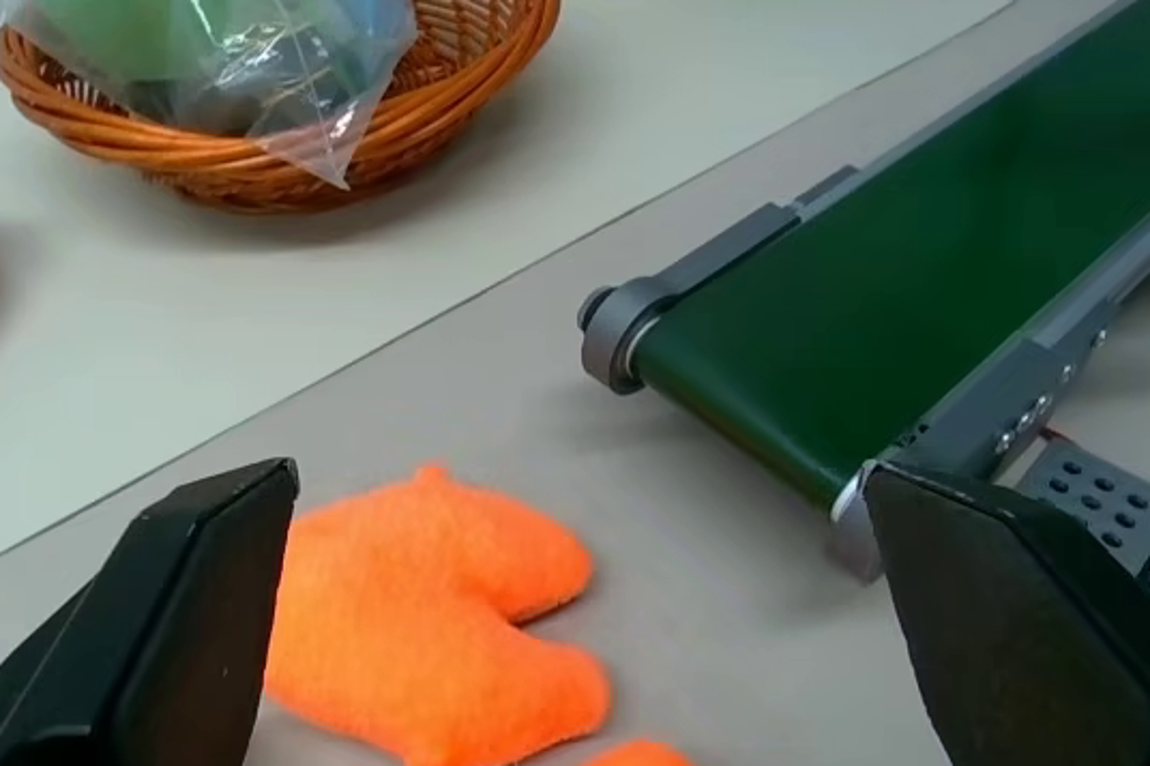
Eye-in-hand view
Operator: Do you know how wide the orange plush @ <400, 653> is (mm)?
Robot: 100 mm
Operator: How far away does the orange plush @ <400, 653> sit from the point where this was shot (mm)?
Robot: 225 mm
